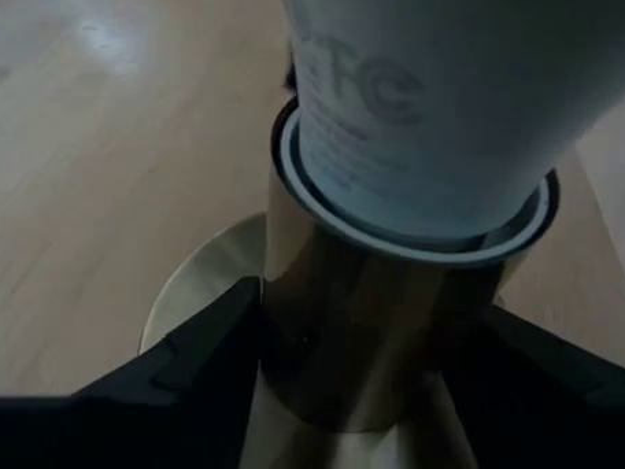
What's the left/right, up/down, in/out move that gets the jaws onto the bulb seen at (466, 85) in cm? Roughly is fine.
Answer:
1cm right, 5cm up and 5cm back
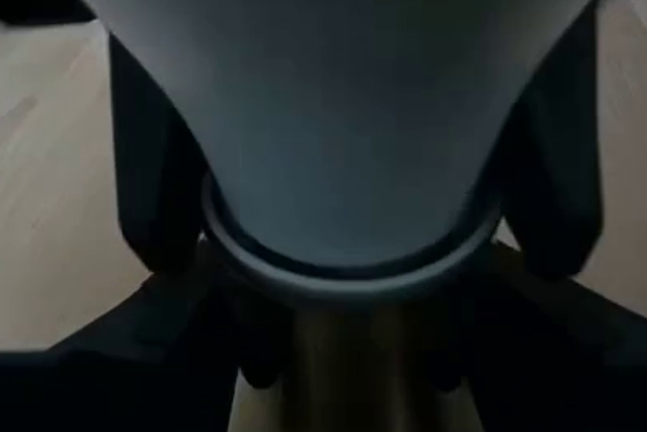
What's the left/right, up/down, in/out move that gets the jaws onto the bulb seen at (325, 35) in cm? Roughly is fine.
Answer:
1cm left, 5cm up and 5cm back
